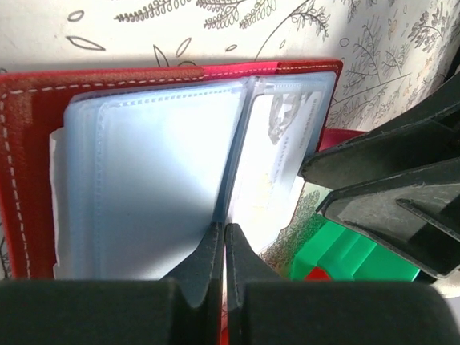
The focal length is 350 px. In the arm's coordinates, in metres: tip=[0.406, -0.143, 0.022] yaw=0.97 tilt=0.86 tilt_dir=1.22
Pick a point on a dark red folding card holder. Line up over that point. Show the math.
Dark red folding card holder: at (23, 98)
Spot straight below the gripper: (211, 215)
Error right in the picture ≈ -0.055 m
Error up in the picture ≈ 0.077 m
Picture right, in the arm's axes = (cos(yaw), sin(yaw)) = (cos(0.97), sin(0.97)) = (0.565, 0.825)
Picture up, in the arm's axes = (-sin(yaw), cos(yaw)) = (-0.825, 0.565)
Move = error right × picture right + error up × picture up = -0.055 × (0.565, 0.825) + 0.077 × (-0.825, 0.565) = (-0.095, -0.002) m
New position = tip + move = (0.406, -0.143) + (-0.095, -0.002) = (0.311, -0.145) m
Length of the move = √((-0.095)² + (-0.002)²) = 0.095 m
Lined up to begin with (within 0.02 m)? 0.095 ≥ 0.02, so no
